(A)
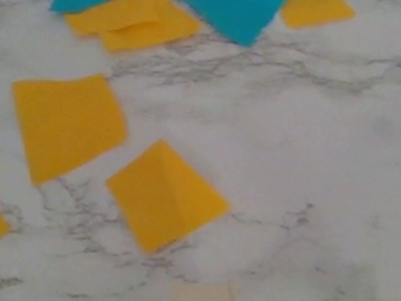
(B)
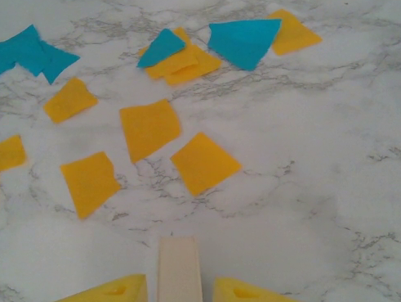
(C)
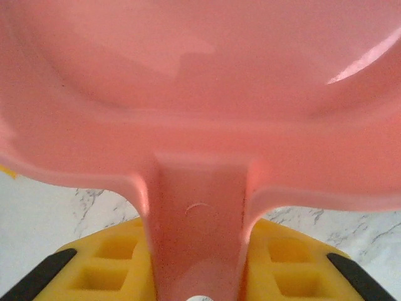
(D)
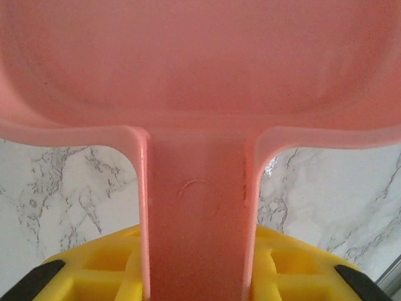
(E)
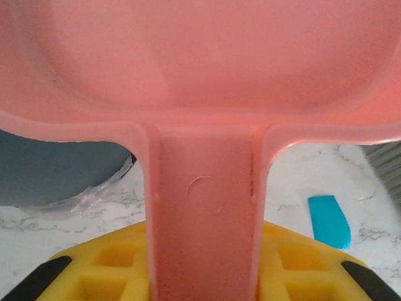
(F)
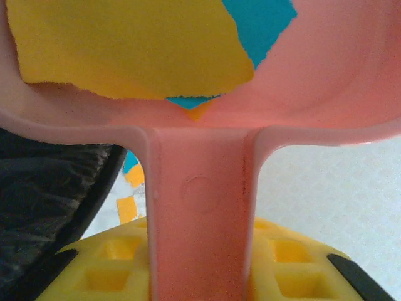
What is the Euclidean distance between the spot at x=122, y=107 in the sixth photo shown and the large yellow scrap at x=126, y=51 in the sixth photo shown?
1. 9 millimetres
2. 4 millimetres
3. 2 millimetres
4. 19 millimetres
4.
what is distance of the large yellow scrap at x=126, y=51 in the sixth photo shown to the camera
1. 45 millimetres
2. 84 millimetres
2.
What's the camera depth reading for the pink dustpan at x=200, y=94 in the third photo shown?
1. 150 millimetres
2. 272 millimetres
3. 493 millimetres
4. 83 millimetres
4.
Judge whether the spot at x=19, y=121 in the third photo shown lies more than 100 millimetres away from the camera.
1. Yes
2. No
2.
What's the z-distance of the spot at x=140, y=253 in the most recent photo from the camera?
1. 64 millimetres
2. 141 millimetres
1.
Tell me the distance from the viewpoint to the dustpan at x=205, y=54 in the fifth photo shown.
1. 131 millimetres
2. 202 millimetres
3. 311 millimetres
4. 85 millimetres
4.
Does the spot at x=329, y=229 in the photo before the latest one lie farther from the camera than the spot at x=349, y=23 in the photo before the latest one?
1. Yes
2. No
1.
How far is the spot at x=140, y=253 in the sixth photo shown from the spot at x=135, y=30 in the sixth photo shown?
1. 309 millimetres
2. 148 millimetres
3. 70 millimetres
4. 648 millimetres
3.
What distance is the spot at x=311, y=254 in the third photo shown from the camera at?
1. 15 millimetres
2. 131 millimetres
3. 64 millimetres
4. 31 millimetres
3.
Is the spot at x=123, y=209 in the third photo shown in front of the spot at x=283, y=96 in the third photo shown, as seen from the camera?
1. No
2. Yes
1.
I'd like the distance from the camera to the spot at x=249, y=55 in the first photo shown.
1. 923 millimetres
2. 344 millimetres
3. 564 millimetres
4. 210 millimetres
2.
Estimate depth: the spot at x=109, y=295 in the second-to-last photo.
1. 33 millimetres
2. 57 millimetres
2.
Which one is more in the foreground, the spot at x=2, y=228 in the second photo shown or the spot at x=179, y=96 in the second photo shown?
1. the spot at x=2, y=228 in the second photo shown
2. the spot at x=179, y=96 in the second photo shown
1.
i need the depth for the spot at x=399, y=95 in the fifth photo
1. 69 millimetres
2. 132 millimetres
1.
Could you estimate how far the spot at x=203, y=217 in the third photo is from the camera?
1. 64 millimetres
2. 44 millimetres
1.
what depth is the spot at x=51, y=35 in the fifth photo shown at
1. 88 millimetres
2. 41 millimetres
1.
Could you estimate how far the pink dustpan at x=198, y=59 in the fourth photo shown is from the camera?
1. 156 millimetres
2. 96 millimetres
2.
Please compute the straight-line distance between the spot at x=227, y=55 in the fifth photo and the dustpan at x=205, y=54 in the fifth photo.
7 millimetres
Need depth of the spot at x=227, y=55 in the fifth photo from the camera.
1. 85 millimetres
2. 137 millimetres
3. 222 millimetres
1.
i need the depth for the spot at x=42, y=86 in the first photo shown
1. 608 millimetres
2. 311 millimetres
2.
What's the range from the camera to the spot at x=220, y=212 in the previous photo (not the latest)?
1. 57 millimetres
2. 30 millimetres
1.
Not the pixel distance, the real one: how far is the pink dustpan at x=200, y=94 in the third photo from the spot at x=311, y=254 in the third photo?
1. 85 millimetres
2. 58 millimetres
2.
